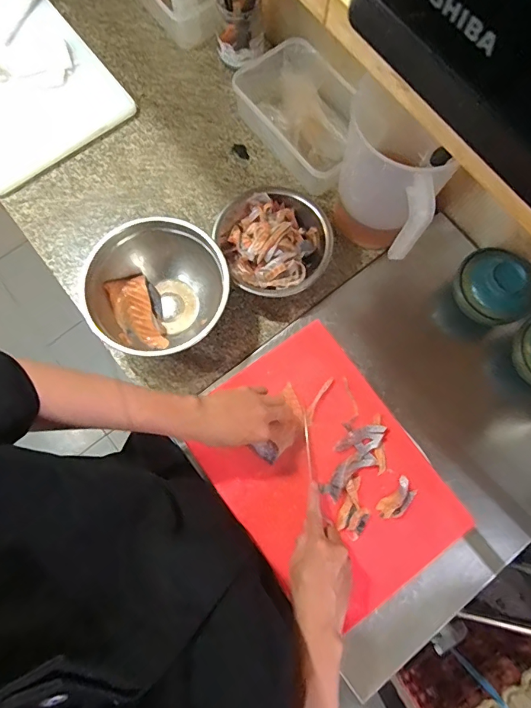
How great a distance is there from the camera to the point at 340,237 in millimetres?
771

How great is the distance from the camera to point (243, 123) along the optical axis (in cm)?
83.8

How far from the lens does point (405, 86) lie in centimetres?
20.7

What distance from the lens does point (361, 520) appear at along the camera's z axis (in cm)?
64.6

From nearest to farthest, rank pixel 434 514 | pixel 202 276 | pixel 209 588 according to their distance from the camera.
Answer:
pixel 209 588, pixel 434 514, pixel 202 276

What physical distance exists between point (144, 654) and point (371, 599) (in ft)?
1.332

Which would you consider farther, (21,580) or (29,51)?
(29,51)

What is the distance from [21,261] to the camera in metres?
1.810

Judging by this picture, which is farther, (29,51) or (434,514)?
(29,51)

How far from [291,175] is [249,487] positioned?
1.818 feet

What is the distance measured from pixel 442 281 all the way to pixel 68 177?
71.5 cm

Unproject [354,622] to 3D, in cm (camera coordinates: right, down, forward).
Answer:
(12.0, 36.3, 61.0)

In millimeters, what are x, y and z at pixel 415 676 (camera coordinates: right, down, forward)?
(382, 818, 1152)

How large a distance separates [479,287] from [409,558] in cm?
41.7

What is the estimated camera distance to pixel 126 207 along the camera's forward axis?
2.597 feet

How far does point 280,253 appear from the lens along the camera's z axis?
705mm

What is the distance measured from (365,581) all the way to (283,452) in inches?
8.12

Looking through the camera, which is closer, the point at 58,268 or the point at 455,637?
the point at 58,268

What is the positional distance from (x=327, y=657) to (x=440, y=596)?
9.92 inches

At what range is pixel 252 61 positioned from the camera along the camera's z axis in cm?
80.8

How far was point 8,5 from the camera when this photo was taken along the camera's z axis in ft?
2.834

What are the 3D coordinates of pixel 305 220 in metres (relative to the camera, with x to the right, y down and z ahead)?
(0.069, -0.231, 0.755)

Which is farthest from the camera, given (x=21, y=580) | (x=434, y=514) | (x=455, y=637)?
(x=455, y=637)
